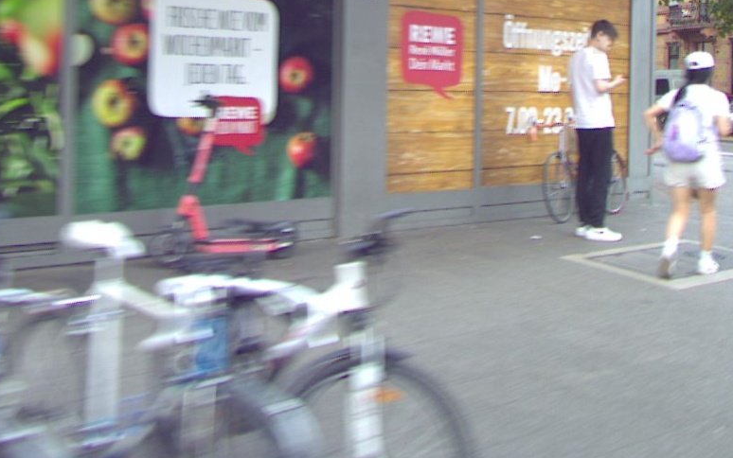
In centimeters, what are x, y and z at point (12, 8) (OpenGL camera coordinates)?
(-242, 144, -617)

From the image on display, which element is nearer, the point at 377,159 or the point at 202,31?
the point at 202,31

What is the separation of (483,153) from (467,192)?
0.41m

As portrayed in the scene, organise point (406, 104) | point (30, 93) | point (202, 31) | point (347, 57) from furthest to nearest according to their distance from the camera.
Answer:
point (406, 104)
point (347, 57)
point (202, 31)
point (30, 93)

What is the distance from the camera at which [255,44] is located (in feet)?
24.3

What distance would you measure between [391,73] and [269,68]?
131cm

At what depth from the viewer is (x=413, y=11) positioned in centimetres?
841

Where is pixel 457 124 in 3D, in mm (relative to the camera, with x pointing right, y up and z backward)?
(860, 959, -8928)

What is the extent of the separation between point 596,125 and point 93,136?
4441 millimetres

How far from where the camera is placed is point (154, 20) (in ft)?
22.4

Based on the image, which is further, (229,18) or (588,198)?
(588,198)

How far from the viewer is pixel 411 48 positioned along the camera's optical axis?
27.8ft

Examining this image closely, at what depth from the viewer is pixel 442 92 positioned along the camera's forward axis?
8.75 metres

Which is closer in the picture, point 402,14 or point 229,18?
point 229,18

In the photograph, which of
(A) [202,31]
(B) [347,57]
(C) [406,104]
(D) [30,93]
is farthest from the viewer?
(C) [406,104]

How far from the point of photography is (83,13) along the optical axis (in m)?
6.45

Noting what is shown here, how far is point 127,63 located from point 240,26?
1.01 metres

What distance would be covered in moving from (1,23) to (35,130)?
75 centimetres

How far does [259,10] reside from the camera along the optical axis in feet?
24.2

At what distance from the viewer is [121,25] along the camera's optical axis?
6.68 m

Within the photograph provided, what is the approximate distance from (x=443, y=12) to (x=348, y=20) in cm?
121

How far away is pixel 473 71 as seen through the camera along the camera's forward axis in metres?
8.96

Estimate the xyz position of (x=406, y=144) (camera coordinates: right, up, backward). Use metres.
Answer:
(0.36, 0.74, -8.55)
